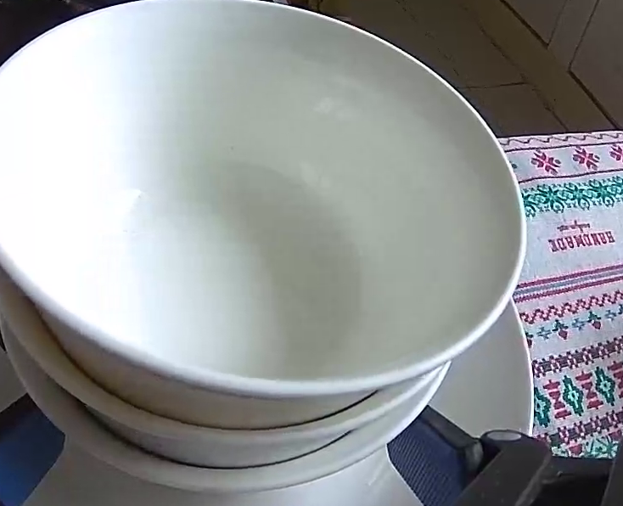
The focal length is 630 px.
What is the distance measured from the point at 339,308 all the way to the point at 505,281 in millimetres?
42

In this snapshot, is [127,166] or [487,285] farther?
[127,166]

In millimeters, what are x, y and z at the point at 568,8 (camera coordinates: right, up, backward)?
(538, 493, -1152)

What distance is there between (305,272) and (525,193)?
18.0cm

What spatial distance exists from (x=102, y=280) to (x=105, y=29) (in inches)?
2.19

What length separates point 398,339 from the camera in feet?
0.40

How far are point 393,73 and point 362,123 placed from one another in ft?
0.05

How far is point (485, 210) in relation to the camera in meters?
0.12

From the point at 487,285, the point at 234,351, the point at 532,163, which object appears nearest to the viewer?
the point at 487,285

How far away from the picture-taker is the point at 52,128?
0.12 metres

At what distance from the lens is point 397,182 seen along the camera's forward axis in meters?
0.14

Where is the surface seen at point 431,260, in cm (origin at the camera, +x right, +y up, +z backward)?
(2.5, -0.1, -12.9)

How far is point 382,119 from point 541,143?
201mm

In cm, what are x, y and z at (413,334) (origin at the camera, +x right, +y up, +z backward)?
(2.0, -1.5, -11.9)

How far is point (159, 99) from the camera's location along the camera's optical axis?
14.0cm

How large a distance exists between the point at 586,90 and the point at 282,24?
47.26 inches

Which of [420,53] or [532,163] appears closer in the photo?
[532,163]

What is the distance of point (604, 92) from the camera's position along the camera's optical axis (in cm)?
111.8

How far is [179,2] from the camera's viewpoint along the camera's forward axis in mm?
135

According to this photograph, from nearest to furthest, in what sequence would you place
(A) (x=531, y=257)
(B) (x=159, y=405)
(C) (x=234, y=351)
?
(B) (x=159, y=405) → (C) (x=234, y=351) → (A) (x=531, y=257)

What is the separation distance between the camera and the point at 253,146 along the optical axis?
0.15 meters

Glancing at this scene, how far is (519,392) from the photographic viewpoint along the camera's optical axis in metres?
0.18

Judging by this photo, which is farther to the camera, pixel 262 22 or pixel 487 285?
pixel 262 22
